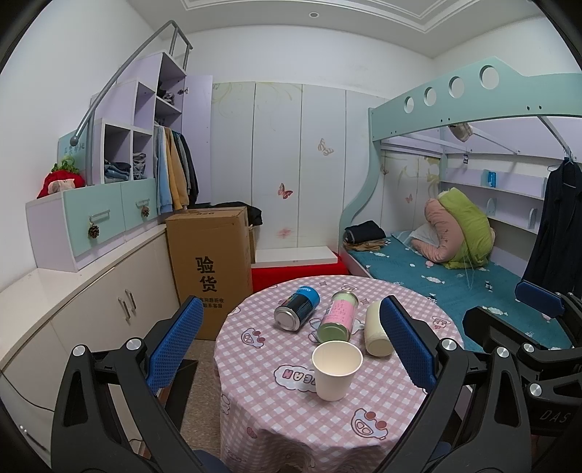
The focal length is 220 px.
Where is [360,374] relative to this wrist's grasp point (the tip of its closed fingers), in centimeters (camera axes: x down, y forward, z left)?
(21.4, 19.5, -12.2)

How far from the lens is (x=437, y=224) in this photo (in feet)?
4.840

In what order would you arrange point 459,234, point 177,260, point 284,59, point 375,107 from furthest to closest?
1. point 375,107
2. point 284,59
3. point 459,234
4. point 177,260

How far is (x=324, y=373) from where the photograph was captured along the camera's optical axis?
0.818 ft

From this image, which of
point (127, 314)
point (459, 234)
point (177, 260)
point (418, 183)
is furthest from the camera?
point (418, 183)

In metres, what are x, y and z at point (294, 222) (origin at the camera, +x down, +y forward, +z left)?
(-0.096, 1.910, -0.024)

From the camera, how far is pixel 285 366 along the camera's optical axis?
35.6 centimetres

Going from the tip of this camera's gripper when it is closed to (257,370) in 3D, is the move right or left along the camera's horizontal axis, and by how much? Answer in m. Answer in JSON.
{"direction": "left", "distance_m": 0.061}

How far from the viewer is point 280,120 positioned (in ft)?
5.475

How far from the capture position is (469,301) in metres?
0.899

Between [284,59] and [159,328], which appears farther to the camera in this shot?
[284,59]

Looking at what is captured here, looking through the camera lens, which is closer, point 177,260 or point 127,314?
point 127,314

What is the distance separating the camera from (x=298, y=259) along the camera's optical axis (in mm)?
1673

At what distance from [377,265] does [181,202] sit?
1.360 meters

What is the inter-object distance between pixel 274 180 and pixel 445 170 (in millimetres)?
1788

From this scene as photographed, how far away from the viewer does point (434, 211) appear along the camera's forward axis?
4.980 ft

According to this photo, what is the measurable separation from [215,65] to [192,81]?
0.866 feet

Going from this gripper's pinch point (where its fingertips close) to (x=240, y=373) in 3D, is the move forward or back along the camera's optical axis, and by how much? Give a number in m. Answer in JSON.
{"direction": "forward", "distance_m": 0.203}

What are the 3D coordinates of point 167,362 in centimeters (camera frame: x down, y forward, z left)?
(5.1, 6.7, 4.9)

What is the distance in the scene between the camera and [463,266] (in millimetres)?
1267

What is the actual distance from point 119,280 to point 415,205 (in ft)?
7.804

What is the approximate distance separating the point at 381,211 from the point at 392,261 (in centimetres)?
63.1

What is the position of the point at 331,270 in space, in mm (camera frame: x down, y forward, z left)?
(270, 1642, -302)

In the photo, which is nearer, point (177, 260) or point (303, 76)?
point (177, 260)

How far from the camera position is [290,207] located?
1871 mm

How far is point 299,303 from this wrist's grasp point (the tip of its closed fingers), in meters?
0.355

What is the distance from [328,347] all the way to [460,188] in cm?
212.1
